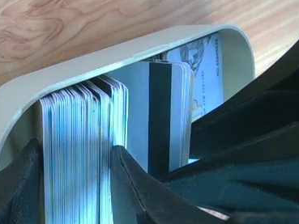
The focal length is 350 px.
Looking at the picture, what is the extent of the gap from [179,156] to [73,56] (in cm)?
7.9

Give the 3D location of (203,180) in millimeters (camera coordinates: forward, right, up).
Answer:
(162, 23, -30)

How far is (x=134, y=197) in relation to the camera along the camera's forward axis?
88 millimetres

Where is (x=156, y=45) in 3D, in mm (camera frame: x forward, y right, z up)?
(184, 3, 34)

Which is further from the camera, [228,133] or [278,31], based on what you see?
[278,31]

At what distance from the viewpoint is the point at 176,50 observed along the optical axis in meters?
0.20

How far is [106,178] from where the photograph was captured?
153mm

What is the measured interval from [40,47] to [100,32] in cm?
4.1

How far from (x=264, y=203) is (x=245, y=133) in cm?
3.5

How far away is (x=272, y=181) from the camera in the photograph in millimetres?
156

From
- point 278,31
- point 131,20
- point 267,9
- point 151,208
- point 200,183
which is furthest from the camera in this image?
point 278,31

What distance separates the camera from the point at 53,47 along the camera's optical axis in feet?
0.60

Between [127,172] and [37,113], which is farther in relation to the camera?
[37,113]

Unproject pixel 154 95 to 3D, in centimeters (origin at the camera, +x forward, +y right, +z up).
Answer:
(17.4, 0.1, 0.8)

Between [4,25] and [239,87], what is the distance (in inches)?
6.27

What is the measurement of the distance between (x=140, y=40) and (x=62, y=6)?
5.2cm

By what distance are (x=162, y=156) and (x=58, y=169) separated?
6.0 centimetres

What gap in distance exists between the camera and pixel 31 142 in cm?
13.2

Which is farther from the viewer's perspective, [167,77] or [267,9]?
[267,9]

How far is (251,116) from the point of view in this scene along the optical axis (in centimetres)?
17.5

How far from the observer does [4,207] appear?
0.07 meters

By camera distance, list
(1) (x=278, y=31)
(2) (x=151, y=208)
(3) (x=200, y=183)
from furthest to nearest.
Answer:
(1) (x=278, y=31), (3) (x=200, y=183), (2) (x=151, y=208)

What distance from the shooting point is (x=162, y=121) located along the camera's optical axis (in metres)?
0.17
